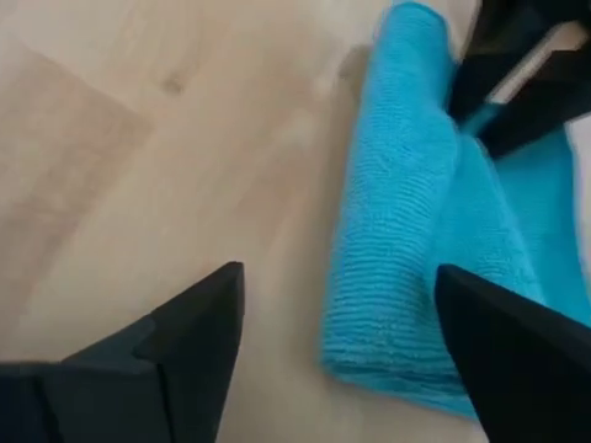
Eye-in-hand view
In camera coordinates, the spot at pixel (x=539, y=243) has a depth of 179 millimetres.
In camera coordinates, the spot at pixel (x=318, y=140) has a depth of 141 millimetres.
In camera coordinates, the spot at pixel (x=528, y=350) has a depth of 69 millimetres.
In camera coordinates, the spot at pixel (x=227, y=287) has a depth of 95 millimetres.
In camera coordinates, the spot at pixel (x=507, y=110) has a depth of 184 millimetres.
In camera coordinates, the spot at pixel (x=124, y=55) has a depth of 111 millimetres.
